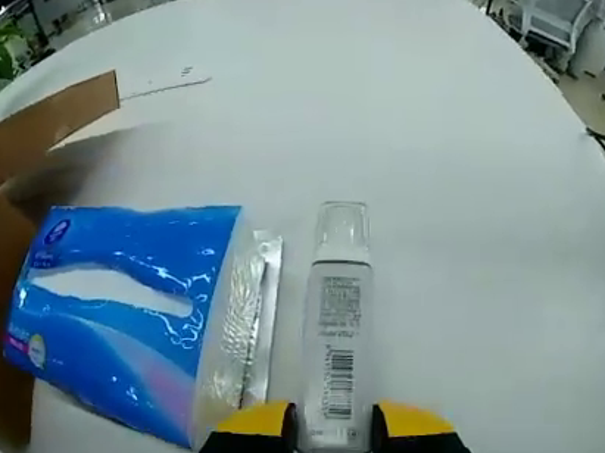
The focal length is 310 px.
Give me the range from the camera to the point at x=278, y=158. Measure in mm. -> about 222 mm
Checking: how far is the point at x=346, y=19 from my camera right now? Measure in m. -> about 0.395 m
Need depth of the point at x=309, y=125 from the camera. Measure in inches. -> about 9.5 in
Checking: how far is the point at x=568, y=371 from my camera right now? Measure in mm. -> about 117 mm
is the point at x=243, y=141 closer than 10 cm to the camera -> no
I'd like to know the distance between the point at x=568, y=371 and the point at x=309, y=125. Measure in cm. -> about 25.3 cm
